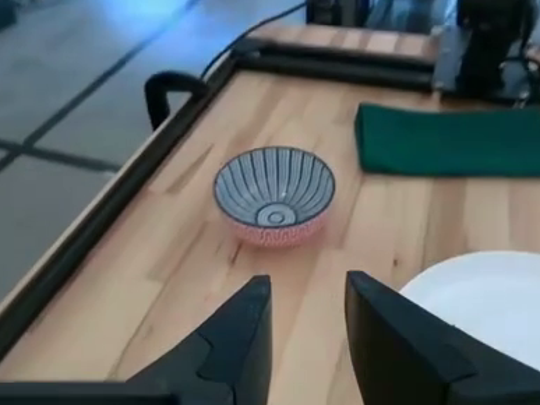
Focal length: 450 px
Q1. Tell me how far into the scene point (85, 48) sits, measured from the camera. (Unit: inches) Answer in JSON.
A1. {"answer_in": 105.7}

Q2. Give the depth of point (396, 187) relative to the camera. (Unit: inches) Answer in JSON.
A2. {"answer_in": 20.4}

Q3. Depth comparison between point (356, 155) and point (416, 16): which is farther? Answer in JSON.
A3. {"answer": "point (416, 16)"}

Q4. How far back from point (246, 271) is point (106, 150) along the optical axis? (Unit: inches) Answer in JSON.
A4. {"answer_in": 58.5}

